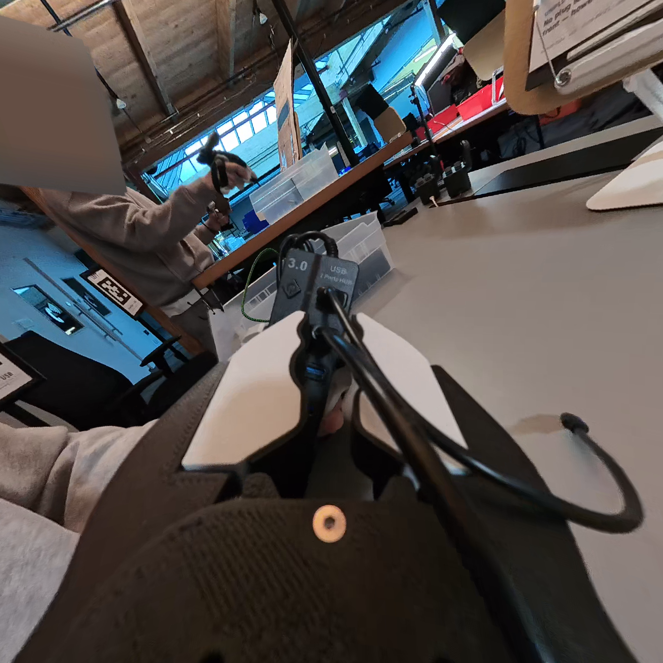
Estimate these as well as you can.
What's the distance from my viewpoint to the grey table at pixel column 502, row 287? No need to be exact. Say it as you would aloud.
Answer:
twelve inches
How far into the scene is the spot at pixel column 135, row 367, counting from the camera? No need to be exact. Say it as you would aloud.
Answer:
one hundred eighty-one inches
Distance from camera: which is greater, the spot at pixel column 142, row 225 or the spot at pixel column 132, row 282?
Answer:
the spot at pixel column 132, row 282
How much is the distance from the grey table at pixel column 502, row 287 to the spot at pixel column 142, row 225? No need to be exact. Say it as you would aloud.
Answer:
thirty-nine inches
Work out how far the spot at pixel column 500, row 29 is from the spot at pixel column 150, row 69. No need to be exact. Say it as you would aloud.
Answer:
one hundred sixty-eight inches
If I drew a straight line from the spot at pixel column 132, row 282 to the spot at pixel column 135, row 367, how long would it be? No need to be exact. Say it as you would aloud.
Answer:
one hundred seventy-four inches
